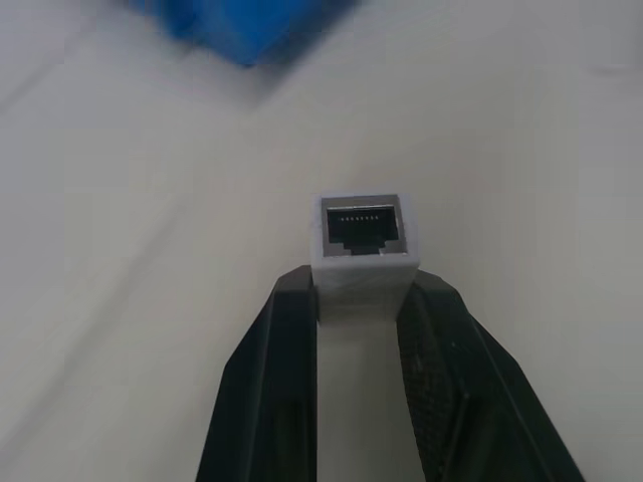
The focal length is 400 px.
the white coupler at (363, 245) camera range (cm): 8
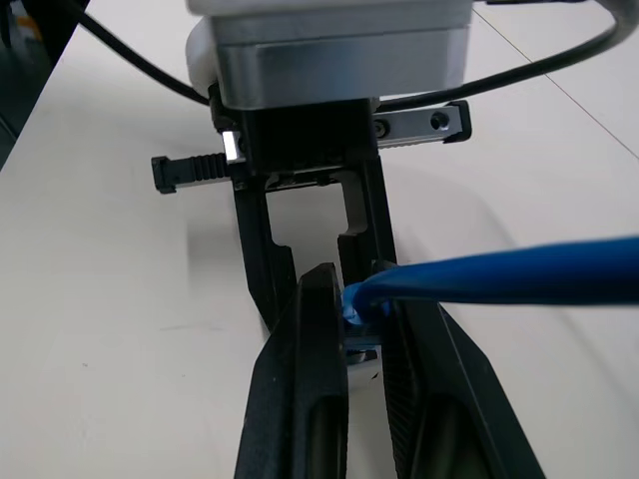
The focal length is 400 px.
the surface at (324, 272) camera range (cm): 9
